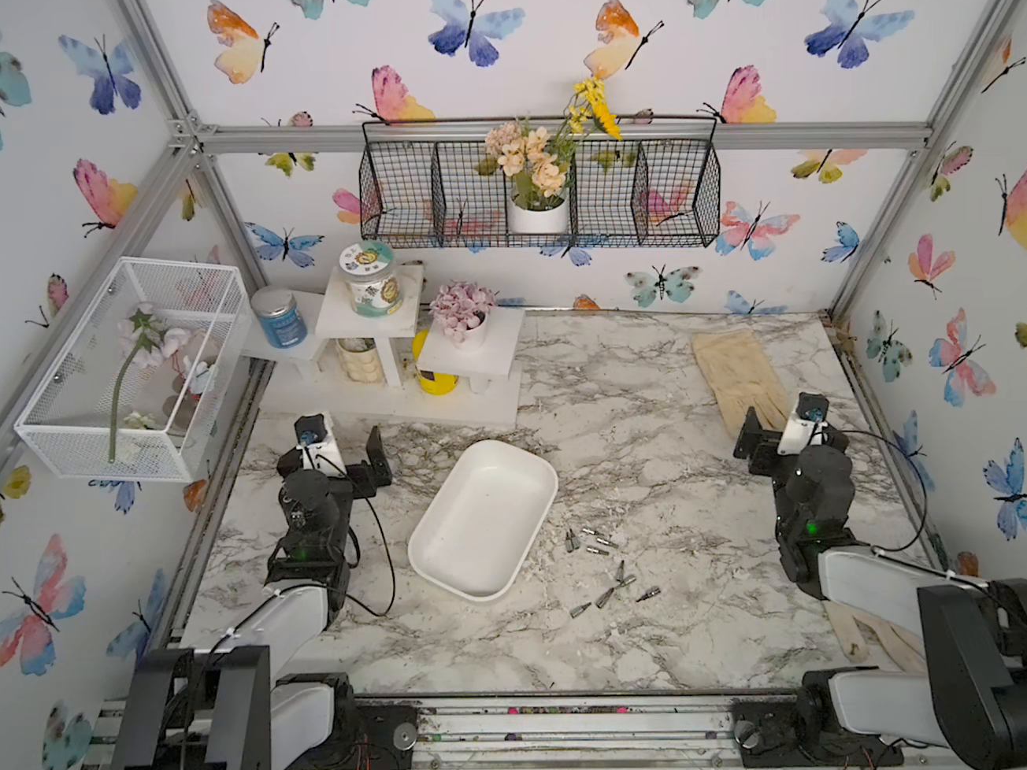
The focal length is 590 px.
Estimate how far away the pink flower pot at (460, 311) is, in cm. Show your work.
Endpoints: (451, 339), (469, 283)
Physical span ≈ 8.8 cm
Span in pixels = √((469 − 451)² + (339 − 283)²) = 59 px
Distance from the camera = focal length × physical span ÷ span in pixels = 590 × 8.8 ÷ 59 = 88.0 cm
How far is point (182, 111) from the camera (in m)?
0.91
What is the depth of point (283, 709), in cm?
56.7
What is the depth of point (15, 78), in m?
0.67
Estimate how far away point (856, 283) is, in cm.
118.7
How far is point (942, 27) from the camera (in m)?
0.85
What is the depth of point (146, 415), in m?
0.68
